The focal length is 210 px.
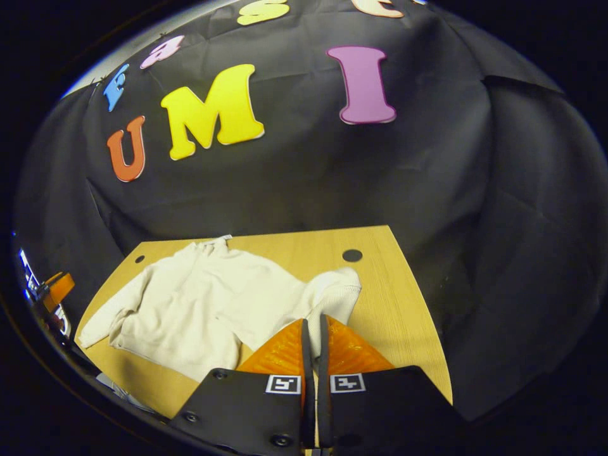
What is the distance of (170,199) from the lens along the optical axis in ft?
2.17

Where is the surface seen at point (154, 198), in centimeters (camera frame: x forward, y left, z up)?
(66.3, 61.8, 14.2)

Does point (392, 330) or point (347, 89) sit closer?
point (392, 330)

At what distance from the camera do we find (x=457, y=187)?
0.51m

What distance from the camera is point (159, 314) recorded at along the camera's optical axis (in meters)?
0.38

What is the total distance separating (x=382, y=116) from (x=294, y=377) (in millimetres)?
612

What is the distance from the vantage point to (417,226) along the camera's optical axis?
0.62 m

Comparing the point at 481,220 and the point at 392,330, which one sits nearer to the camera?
the point at 392,330

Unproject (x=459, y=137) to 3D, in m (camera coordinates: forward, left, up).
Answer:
(0.421, -0.463, 0.320)

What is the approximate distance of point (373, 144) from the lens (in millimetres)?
502

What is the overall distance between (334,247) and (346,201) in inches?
6.47

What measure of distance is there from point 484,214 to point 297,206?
63.0 cm

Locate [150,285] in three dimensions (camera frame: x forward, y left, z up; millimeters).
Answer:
(492, 500, -205)

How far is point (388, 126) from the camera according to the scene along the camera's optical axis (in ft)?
1.53

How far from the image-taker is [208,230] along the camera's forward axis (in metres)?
0.72

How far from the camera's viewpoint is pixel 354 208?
619mm

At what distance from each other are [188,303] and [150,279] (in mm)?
260

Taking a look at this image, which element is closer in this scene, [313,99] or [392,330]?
[392,330]

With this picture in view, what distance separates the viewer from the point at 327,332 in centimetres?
11.0

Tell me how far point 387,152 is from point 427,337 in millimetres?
530

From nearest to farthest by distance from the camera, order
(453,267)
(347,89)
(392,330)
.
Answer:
(392,330) → (347,89) → (453,267)

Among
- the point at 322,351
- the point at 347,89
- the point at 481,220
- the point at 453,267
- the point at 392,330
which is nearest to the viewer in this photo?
the point at 322,351

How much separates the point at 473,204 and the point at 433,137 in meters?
0.30
